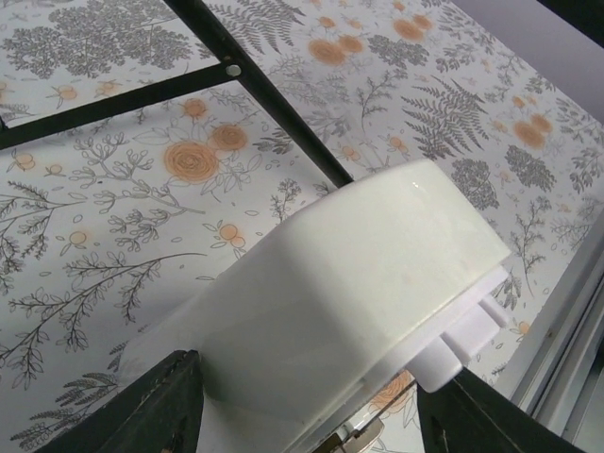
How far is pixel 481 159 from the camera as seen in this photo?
415 millimetres

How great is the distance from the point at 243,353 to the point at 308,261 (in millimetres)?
31

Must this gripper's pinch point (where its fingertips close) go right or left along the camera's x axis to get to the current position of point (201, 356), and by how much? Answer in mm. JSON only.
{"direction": "left", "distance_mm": 25}

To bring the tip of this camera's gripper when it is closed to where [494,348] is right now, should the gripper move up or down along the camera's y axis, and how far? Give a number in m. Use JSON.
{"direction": "down", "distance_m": 0.056}

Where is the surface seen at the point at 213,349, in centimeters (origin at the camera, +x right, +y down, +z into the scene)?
(-2.0, 2.7, 9.1)

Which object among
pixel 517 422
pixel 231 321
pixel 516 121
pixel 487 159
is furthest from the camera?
pixel 516 121

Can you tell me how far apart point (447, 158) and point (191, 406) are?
1.211ft

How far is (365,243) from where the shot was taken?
0.064 meters

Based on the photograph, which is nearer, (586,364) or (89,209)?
(89,209)

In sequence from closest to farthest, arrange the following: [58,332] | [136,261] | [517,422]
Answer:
[517,422]
[58,332]
[136,261]

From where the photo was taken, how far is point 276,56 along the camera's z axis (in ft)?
1.320

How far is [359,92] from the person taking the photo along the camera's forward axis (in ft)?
1.350

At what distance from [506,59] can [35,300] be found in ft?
1.970

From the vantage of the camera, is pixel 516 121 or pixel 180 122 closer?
pixel 180 122

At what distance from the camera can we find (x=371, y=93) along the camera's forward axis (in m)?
0.416

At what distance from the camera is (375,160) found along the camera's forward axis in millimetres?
366

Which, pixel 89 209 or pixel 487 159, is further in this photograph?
pixel 487 159

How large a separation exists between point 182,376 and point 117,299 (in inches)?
6.96

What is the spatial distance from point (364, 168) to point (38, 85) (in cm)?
26.2

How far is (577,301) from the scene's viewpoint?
35.4 cm

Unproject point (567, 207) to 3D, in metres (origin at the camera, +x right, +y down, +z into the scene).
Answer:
(0.275, -0.020, 0.417)

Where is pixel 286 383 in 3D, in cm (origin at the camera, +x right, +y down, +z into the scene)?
(-0.3, 2.9, 7.6)

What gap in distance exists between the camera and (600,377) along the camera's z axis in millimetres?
314

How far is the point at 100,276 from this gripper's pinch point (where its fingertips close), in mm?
191

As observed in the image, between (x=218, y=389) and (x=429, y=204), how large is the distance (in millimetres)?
63

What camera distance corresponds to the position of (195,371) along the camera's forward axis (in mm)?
91

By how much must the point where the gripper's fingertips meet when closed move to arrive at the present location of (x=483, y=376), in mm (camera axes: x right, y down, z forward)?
(126, 71, 190)
